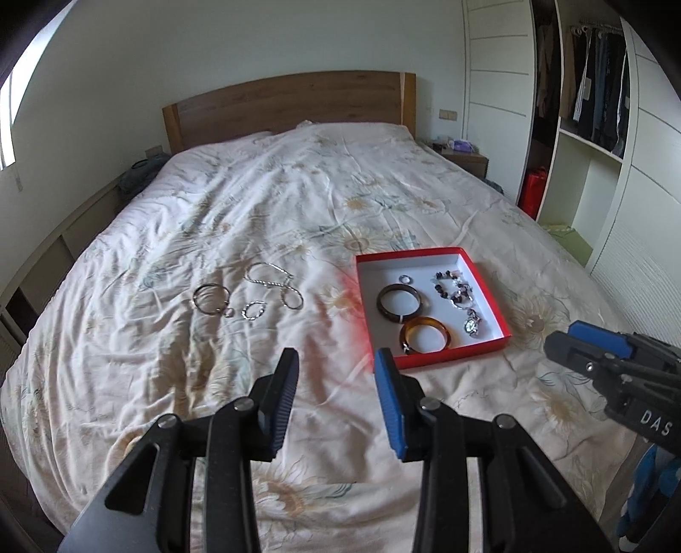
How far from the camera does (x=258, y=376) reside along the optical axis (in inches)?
12.94

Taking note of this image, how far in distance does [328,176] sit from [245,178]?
0.34 metres

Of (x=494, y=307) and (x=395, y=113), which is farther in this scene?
(x=395, y=113)

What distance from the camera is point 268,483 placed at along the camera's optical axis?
20.1cm

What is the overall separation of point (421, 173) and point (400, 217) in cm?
40.9

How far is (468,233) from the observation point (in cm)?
53.1

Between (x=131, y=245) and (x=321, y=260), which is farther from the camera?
(x=131, y=245)

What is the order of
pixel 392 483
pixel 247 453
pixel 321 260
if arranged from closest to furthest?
1. pixel 247 453
2. pixel 392 483
3. pixel 321 260

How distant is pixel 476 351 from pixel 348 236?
35.2cm

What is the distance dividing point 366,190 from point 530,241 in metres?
0.49

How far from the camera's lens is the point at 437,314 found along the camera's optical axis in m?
0.39

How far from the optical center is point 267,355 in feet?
1.17

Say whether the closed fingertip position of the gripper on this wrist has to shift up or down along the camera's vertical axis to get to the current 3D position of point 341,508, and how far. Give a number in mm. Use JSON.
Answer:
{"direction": "down", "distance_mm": 183}

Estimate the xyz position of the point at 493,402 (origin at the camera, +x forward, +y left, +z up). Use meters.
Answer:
(0.265, -0.199, -0.147)

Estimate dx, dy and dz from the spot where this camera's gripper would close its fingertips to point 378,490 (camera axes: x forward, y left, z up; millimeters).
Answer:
(69, -41, -169)

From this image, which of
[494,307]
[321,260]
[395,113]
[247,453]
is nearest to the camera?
[247,453]

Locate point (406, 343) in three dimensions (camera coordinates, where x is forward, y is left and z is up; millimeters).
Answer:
(346, -95, -79)

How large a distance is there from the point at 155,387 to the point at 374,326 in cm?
33.7

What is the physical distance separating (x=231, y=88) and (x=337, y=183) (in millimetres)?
1364

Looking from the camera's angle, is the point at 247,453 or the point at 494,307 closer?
the point at 247,453

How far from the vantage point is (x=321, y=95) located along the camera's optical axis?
1.46 metres

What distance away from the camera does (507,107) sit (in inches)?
45.78

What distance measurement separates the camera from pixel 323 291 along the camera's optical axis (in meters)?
0.44

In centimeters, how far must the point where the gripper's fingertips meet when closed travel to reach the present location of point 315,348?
23.7

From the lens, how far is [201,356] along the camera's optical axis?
347 millimetres

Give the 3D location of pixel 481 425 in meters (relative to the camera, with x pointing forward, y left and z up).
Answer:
(0.066, -0.046, -0.044)

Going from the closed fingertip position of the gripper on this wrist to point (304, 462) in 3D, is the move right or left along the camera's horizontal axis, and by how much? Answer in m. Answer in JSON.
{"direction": "left", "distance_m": 0.034}
